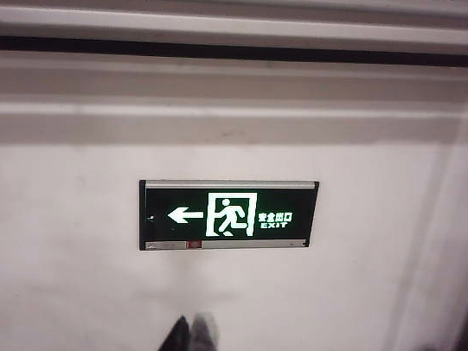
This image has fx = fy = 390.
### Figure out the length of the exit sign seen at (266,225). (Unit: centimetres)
approximately 36.5 centimeters

